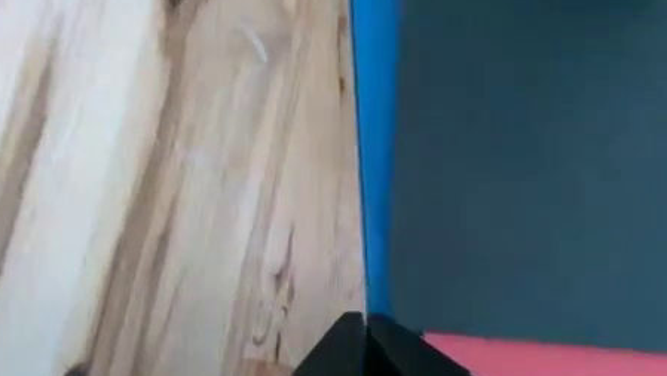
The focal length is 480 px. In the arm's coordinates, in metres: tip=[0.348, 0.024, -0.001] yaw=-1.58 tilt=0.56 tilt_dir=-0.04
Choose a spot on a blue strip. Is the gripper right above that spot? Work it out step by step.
Blue strip: at (369, 30)
Where the gripper would land: (365, 340)
Gap right in the image ≈ 0.002 m
Gap up in the image ≈ 0.082 m
Image right, in the arm's axes = (cos(yaw), sin(yaw)) = (cos(-1.58), sin(-1.58)) = (-0.009, -1.000)
Image up, in the arm's axes = (-sin(yaw), cos(yaw)) = (1.000, -0.009)
Move = gap right × image right + gap up × image up = 0.002 × (-0.009, -1.000) + 0.082 × (1.000, -0.009) = (0.082, -0.003) m
Target = tip + move = (0.348, 0.024) + (0.082, -0.003) = (0.430, 0.021) m
Length of the move = √(0.082² + (-0.003)²) = 0.082 m
Lined up (within 0.02 m)? 0.082 ≥ 0.02, so no
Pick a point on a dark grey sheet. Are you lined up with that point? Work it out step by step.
Dark grey sheet: at (596, 185)
Where the gripper would land: (365, 340)
Gap right in the image ≈ 0.062 m
Gap up in the image ≈ 0.041 m
Image right, in the arm's axes = (cos(yaw), sin(yaw)) = (cos(-1.58), sin(-1.58)) = (-0.009, -1.000)
Image up, in the arm's axes = (-sin(yaw), cos(yaw)) = (1.000, -0.009)
Move = gap right × image right + gap up × image up = 0.062 × (-0.009, -1.000) + 0.041 × (1.000, -0.009) = (0.040, -0.062) m
Target = tip + move = (0.348, 0.024) + (0.040, -0.062) = (0.388, -0.038) m
Length of the move = √(0.040² + (-0.062)²) = 0.074 m
Lined up (within 0.02 m)? 0.074 ≥ 0.02, so no
